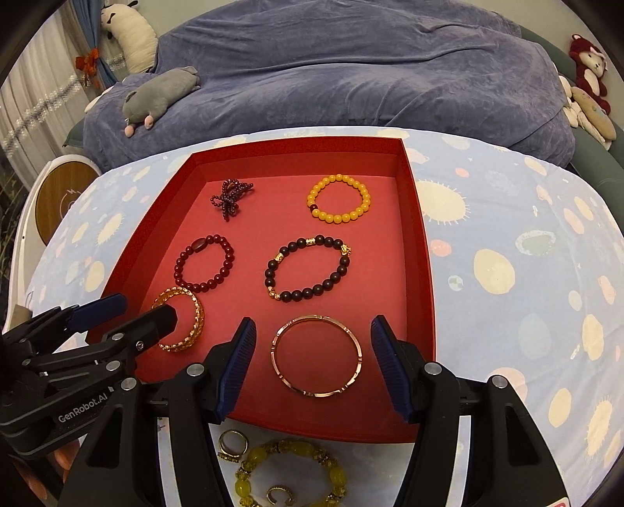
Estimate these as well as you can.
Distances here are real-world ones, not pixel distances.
Input: How long would a straight line from point (431,167) to point (388,370) be?
Output: approx. 25.5 cm
Input: What's the depth to point (214,342)?
Output: approx. 16.7 cm
Input: Check: point (224,312) nearer than 40 cm to camera?
Output: yes
Input: Looking at this photo, would you say point (297,432) is nearer to the camera than point (261,314)?
Output: yes
